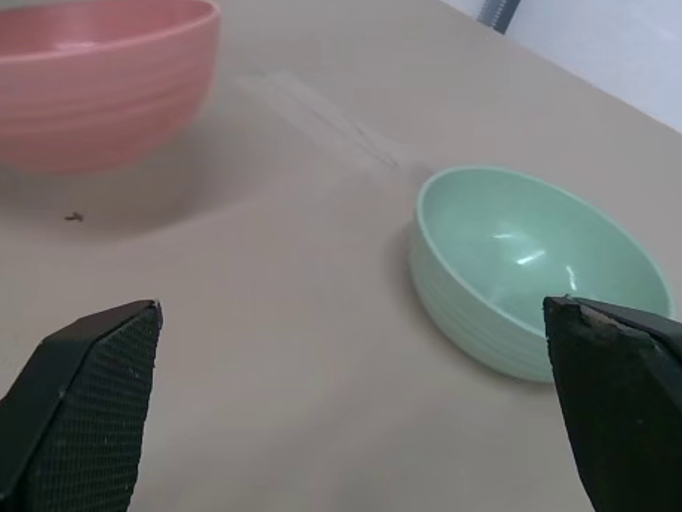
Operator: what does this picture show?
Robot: a close-up from a gripper with two dark fingers, looking at a pink bowl and a pale green bowl on a plain beige surface.
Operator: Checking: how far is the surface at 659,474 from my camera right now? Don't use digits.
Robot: Seven centimetres
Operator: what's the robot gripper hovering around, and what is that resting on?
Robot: the right gripper finger is in front of a pale green bowl that's resting on a beige surface.
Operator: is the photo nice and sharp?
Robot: no, it looks a bit soft and blurry overall.
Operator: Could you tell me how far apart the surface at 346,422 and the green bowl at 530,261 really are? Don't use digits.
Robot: Fifteen centimetres
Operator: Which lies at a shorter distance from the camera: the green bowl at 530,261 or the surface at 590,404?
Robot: The surface at 590,404
